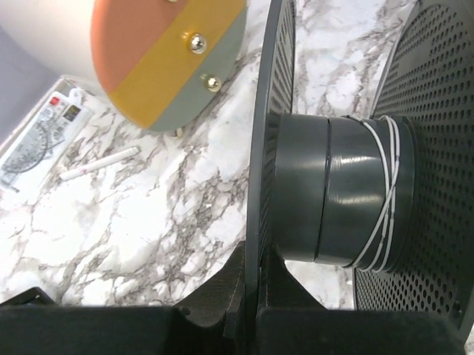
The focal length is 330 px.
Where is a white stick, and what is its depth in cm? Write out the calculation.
Pixel: (116, 157)
Opposite edges: (61, 178), (139, 149)
Size in the image = sqrt((139 - 61)^2 + (178 - 149)^2) = 83 px
Real size ≈ 12.7 cm
Distance = focal length * real size / size in the image = 330 * 12.7 / 83 = 50.5 cm
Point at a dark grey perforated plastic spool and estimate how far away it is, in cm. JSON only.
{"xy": [444, 82], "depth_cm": 13.1}
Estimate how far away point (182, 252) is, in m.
0.468
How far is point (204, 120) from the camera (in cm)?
50.9
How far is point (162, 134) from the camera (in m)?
0.510
